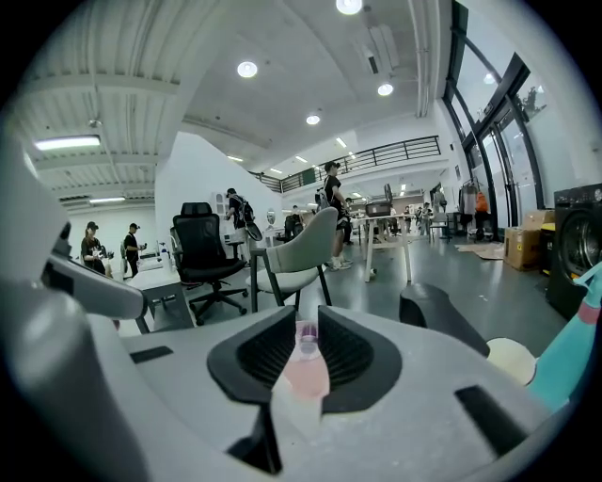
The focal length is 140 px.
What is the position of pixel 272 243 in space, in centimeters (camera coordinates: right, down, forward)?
(-103.8, 24.4, 472.0)

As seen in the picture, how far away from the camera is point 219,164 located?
3.506 meters

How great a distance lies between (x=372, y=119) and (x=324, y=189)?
537.6cm

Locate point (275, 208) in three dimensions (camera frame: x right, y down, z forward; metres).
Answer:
(-1.124, -1.112, 5.594)

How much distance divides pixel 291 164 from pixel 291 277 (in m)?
7.894

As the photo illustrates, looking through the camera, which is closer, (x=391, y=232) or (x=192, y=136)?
(x=192, y=136)

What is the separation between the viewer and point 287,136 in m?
6.336

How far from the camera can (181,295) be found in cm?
76.9

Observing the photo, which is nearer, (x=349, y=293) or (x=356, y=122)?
(x=349, y=293)

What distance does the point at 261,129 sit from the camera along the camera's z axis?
5.618 meters

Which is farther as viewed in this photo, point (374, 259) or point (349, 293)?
point (374, 259)

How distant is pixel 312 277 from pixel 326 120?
23.106 feet

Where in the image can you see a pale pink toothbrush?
[303,372]

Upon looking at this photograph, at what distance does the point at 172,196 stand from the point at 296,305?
317.1cm

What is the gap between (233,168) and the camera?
13.041 feet

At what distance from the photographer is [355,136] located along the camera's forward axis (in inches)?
220.22

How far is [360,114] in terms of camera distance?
14.957 feet

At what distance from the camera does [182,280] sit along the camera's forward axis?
1005 mm
